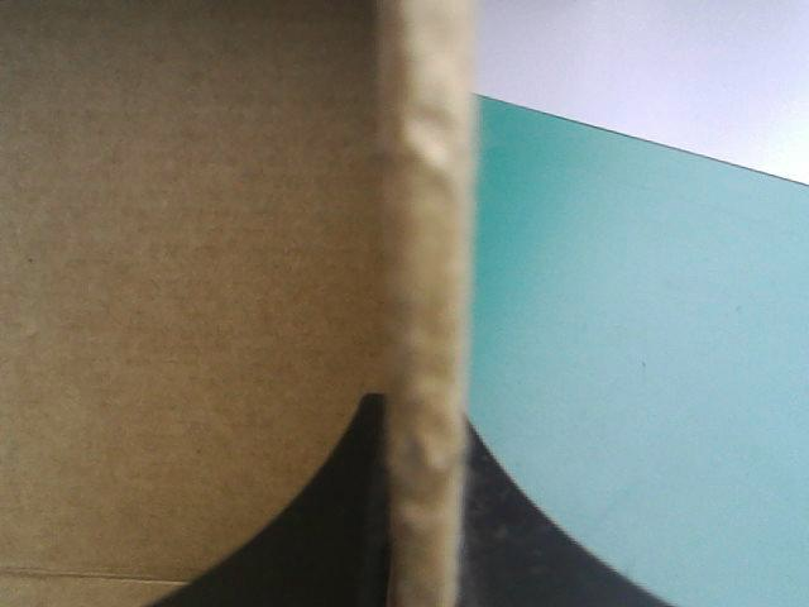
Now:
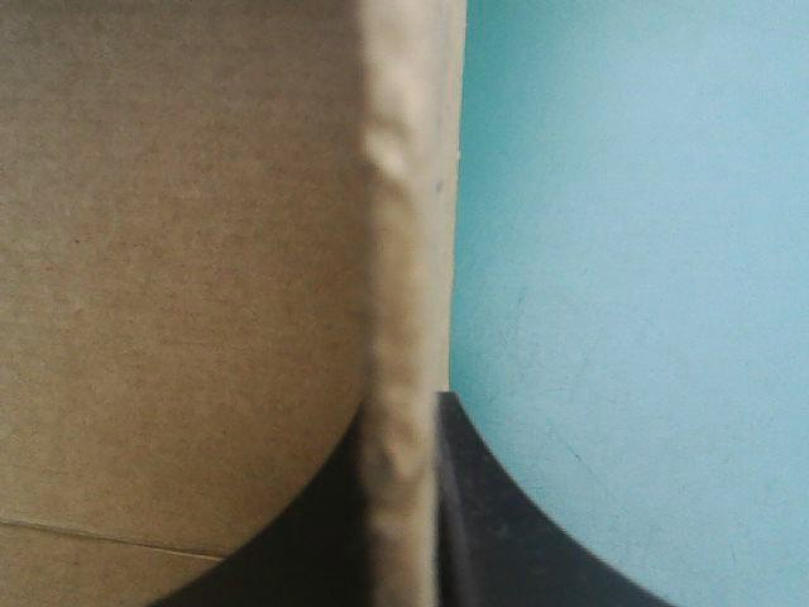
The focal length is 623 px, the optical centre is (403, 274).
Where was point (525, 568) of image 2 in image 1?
on the gripper
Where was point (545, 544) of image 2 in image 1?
on the gripper
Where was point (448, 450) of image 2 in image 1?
on the gripper
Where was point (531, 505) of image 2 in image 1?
on the gripper
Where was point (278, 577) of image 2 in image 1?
on the gripper
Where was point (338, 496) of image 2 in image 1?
on the gripper
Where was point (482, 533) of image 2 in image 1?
on the gripper
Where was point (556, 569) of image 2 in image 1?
on the gripper
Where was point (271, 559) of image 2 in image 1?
on the gripper
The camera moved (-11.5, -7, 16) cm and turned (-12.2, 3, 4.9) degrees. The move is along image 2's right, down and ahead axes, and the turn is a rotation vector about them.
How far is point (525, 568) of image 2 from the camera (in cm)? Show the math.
Match in image 1: it moves with the camera, so can't triangulate
Depth ≈ 6.7 cm
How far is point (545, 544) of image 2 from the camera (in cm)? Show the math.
Match in image 1: it moves with the camera, so can't triangulate
Depth ≈ 7.2 cm
